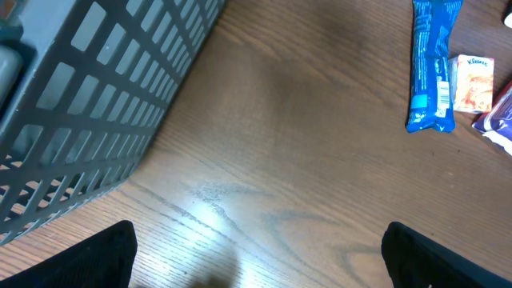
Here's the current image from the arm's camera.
1. For the TCP to reach the blue packet seen at [436, 12], what translation is needed in the TCP frame?
right 249 mm / up 80 mm / forward 332 mm
2. For the TCP to reach the orange snack packet seen at [472, 69], what translation is needed in the TCP frame?
right 294 mm / up 10 mm / forward 291 mm
